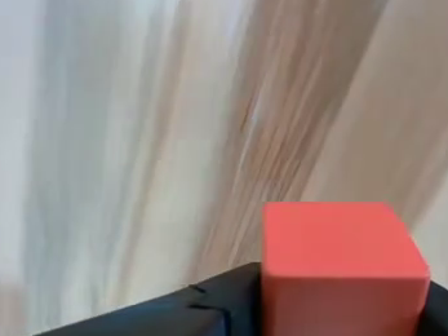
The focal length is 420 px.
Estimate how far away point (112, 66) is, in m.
0.121
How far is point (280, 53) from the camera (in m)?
0.121
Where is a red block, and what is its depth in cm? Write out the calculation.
Position in the image: (342, 296)
Endpoints: (262, 320), (417, 321)
Apparent span = √((417 - 262)² + (321 - 320)²) = 155 px
Real span ≈ 3.0 cm
Distance from the camera = focal length · real span / apparent span = 420 · 3.0 / 155 = 8.1 cm
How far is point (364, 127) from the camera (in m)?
0.133
